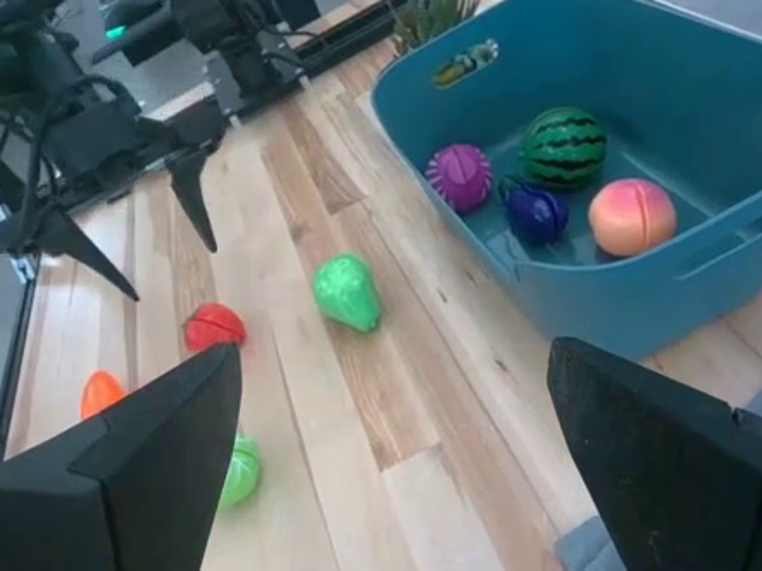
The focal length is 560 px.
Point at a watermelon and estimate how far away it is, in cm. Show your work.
Position in the image: (564, 142)
Edge pixels: (521, 148), (605, 148)
Apparent size = 605 - 521 = 84 px
Actual size: about 6.1 cm
Depth = focal length * actual size / apparent size = 560 * 6.1 / 84 = 40.7 cm
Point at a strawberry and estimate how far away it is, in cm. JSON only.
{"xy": [214, 325], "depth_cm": 45.6}
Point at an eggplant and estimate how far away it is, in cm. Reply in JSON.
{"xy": [537, 209], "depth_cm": 40.8}
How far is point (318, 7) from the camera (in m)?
1.102
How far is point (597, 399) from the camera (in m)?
0.089
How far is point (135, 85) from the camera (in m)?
1.064
